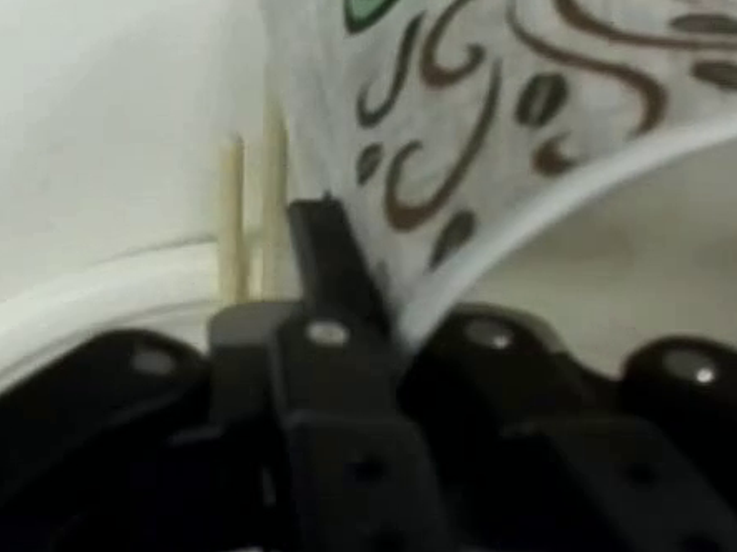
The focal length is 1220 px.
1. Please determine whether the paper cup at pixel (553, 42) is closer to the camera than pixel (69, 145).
Yes
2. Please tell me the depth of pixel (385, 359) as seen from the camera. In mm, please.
131 mm
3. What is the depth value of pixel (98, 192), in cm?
27.2 cm
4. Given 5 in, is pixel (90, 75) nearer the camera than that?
No
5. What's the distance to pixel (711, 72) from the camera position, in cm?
13.6 cm
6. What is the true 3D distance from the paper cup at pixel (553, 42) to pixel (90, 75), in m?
0.143 m
